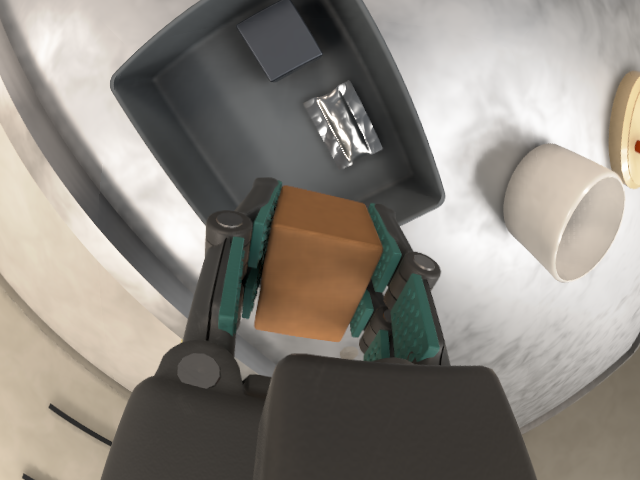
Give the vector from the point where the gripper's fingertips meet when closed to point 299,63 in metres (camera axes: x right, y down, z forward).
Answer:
(-0.012, -0.134, 0.042)

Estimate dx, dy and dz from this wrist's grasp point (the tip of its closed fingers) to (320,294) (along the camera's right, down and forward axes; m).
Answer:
(0.003, 0.018, -0.016)

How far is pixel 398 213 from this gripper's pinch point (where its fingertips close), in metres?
0.12

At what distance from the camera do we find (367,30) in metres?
0.15

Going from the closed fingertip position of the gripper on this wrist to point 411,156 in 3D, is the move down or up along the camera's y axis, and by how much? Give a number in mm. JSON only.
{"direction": "up", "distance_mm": 81}

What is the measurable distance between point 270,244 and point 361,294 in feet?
0.15

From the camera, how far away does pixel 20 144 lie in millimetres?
171

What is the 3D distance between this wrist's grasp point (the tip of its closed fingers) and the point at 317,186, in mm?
143

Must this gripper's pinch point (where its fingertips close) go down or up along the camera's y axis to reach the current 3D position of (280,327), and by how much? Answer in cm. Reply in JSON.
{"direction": "down", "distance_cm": 3.6}

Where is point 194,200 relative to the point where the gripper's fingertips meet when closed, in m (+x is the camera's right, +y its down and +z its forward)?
(-0.094, -0.036, 0.066)

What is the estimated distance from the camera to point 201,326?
0.06 m

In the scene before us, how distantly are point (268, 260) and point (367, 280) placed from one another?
4.2cm

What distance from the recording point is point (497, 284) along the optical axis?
364 millimetres

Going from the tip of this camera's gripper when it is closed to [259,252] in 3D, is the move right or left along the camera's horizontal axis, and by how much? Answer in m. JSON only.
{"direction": "left", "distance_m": 0.020}

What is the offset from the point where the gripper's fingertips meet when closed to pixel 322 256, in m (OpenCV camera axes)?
(0.003, 0.001, -0.026)

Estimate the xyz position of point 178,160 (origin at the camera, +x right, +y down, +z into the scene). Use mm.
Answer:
(-113, -63, 201)

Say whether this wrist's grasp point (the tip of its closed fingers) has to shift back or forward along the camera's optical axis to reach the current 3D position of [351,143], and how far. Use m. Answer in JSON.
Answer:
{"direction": "forward", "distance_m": 0.101}

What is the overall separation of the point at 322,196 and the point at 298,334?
69 millimetres

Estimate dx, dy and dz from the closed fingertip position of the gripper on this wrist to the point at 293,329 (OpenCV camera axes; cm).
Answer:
(-1.0, 3.7, -0.4)

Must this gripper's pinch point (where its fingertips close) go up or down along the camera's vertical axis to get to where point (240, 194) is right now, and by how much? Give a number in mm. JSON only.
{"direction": "up", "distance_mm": 50}
